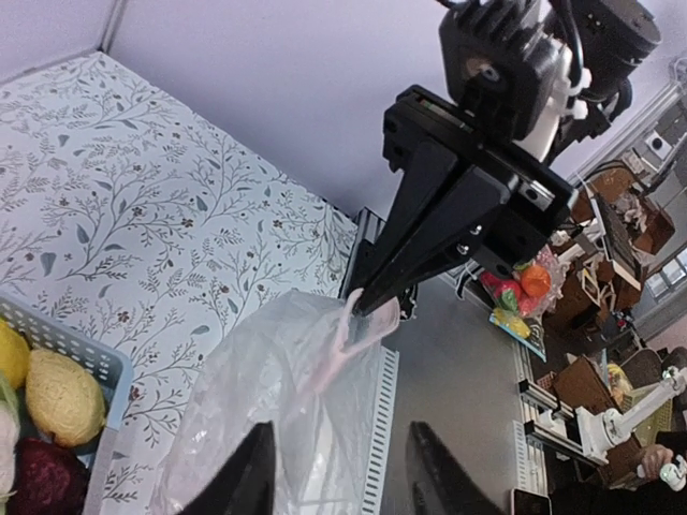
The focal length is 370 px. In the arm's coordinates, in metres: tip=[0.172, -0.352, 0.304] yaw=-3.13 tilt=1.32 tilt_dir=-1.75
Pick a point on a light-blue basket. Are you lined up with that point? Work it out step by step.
Light-blue basket: at (108, 365)
Where the gripper would land if lowered vertically: (159, 496)
Gap right in the image ≈ -0.079 m
Gap up in the image ≈ 0.093 m
Image right, in the arm's axes = (cos(yaw), sin(yaw)) = (cos(-3.13), sin(-3.13)) = (-1.000, -0.012)
Image up, in the arm's axes = (-sin(yaw), cos(yaw)) = (0.012, -1.000)
Move = gap right × image right + gap up × image up = -0.079 × (-1.000, -0.012) + 0.093 × (0.012, -1.000) = (0.080, -0.092) m
Goal = tip + move = (0.172, -0.352) + (0.080, -0.092) = (0.252, -0.444) m
Distance to move = √(0.080² + (-0.092)²) = 0.122 m
Lined up (within 0.02 m)? 0.122 ≥ 0.02, so no
